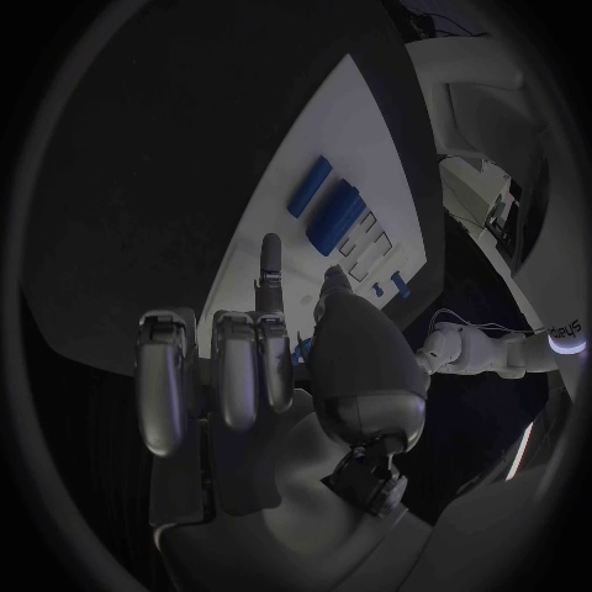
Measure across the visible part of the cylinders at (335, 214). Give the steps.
Physical size ≈ 5.9 cm
Endpoints: (313, 244), (356, 188)
Size in pixels = √((356 - 313)² + (244 - 188)²) = 71 px
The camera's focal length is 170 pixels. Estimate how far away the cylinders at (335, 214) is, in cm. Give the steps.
Depth = focal length × physical size / size in pixels = 170 × 5.9 / 71 = 14.1 cm
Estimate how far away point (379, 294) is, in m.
0.277
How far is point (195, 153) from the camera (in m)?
0.097
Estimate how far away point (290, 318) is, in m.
0.258
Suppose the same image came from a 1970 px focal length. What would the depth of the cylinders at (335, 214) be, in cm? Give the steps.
Depth = focal length × physical size / size in pixels = 1970 × 5.9 / 71 = 163.7 cm
